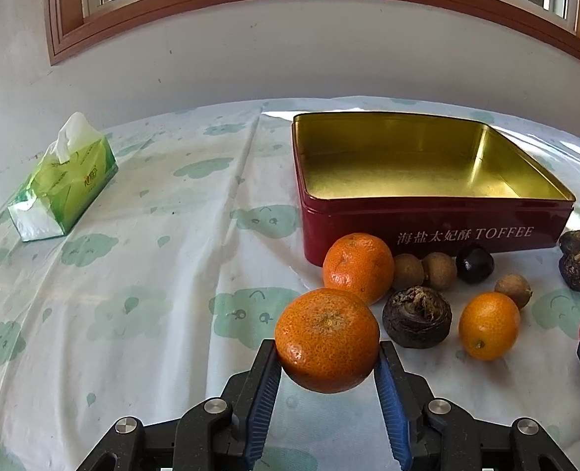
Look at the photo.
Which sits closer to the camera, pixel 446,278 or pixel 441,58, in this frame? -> pixel 446,278
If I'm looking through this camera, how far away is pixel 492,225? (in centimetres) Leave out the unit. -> 18.1
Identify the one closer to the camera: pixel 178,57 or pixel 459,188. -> pixel 459,188
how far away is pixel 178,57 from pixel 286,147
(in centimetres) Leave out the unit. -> 45.6
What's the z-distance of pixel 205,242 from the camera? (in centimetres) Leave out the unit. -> 22.6
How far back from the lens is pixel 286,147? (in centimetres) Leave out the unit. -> 35.7
